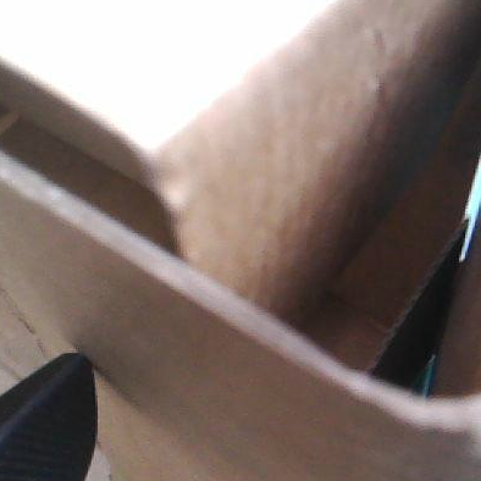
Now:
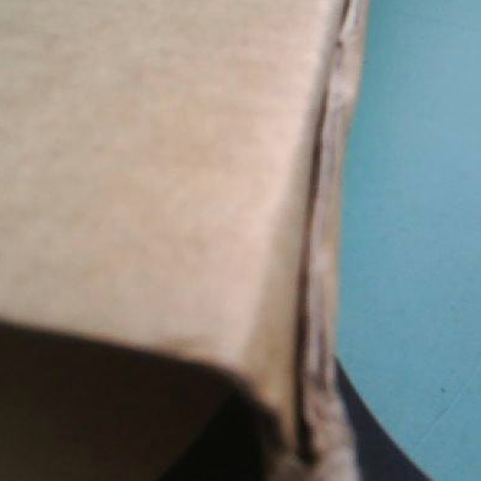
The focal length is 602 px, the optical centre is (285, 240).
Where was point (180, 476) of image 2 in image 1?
on the gripper
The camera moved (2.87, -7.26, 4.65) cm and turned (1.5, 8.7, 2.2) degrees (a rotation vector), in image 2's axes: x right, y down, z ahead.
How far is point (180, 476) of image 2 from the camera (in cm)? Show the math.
Match in image 1: it moves with the camera, so can't triangulate
Depth by eye ~ 7.6 cm
